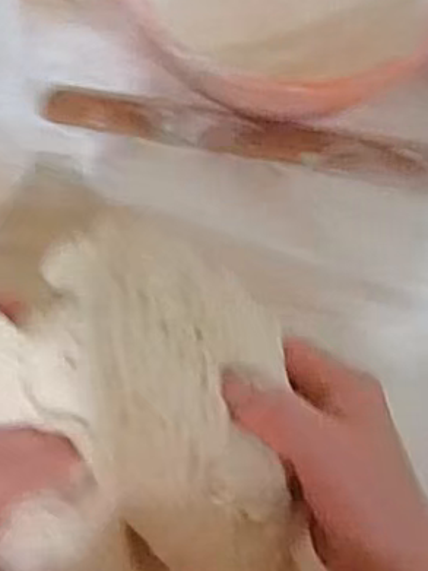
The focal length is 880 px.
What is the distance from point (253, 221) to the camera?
0.712 meters

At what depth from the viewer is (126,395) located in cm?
37.3

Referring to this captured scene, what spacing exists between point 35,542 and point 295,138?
1.395ft

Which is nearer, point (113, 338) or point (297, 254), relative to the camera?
point (113, 338)

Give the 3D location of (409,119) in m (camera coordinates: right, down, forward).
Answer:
(0.163, -0.139, 0.742)

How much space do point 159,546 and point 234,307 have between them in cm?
11.3

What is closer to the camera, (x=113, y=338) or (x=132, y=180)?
(x=113, y=338)

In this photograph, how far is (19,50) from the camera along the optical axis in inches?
29.85

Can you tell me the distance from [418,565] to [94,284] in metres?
0.188

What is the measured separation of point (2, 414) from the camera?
35.9 cm

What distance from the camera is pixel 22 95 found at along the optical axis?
740 millimetres

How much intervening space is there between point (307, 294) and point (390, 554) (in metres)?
0.325

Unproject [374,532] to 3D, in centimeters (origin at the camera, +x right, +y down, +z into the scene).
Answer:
(6.9, 10.6, 38.5)

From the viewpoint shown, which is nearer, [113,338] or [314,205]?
[113,338]

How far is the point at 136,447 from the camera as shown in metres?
0.372

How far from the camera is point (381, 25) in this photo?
726 mm

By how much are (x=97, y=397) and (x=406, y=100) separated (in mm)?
467

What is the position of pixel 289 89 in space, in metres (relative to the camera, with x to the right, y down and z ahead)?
(0.059, -0.152, 0.685)

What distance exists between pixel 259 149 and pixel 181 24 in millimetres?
138

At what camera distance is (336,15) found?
73.5 cm

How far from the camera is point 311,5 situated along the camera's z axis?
73.9cm
